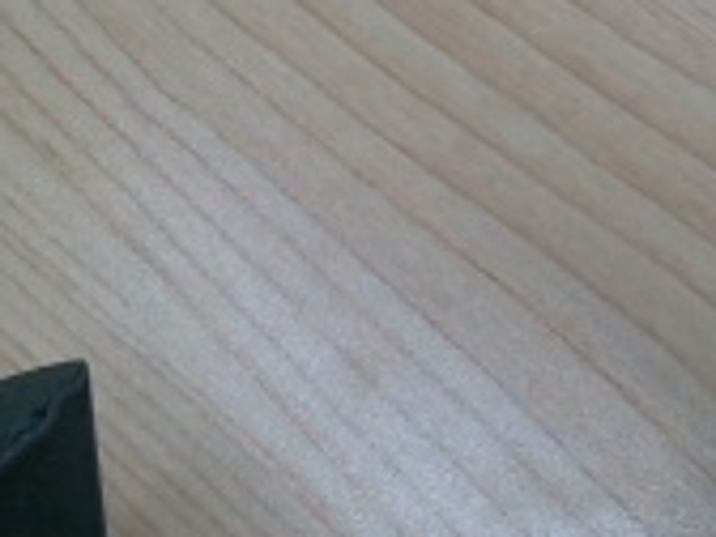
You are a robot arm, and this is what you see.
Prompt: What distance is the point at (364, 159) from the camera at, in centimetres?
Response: 13.0 cm

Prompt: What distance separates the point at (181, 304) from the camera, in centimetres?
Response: 11.8 cm

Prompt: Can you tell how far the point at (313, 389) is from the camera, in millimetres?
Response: 111 mm

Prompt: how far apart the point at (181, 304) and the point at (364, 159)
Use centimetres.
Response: 3.3 cm

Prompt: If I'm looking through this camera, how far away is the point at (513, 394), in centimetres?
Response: 11.0 cm

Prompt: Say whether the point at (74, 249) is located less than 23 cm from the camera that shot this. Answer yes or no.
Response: yes

